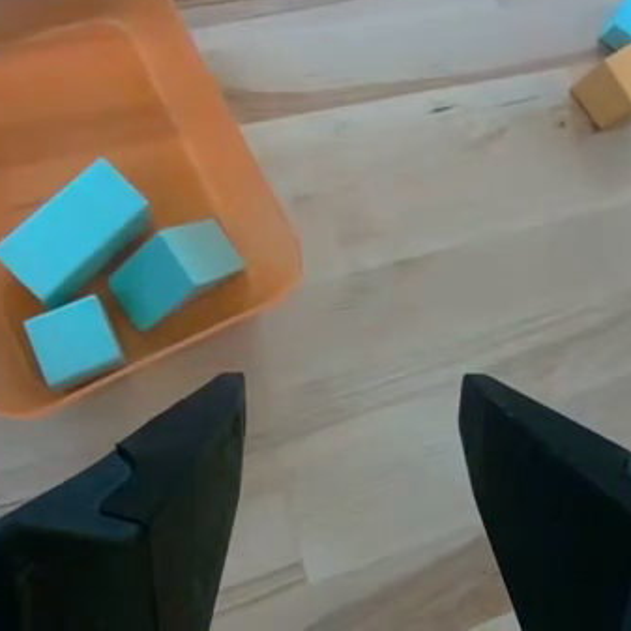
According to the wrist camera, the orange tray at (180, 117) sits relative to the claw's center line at 1.5 inches up.
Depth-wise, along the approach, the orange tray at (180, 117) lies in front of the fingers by 8.6 inches.
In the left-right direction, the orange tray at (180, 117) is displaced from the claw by 2.9 inches to the left.
